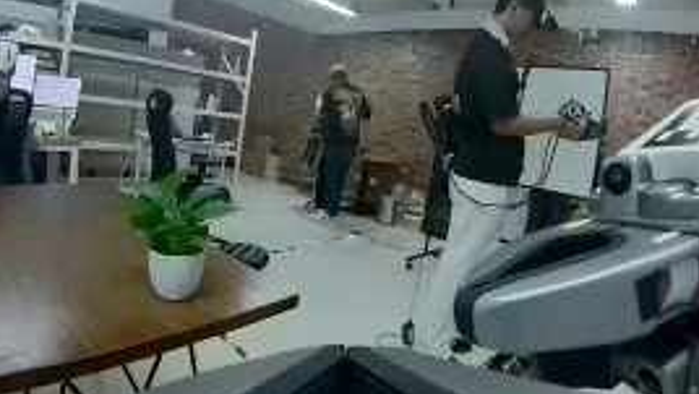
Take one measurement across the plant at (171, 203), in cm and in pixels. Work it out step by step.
True size ≈ 12.9 cm
Edges: (152, 183), (205, 237)
Size in the image = √((205 - 152)² + (237 - 183)²) = 76 px
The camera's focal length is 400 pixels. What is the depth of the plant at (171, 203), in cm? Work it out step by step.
Distance from the camera = focal length × true size / size in the image = 400 × 12.9 / 76 = 67.9 cm
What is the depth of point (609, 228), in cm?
18.7
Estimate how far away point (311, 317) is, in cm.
218.3
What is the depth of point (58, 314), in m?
0.506
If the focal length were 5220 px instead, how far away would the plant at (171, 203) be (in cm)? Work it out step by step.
Distance from the camera = focal length × true size / size in the image = 5220 × 12.9 / 76 = 886.0 cm
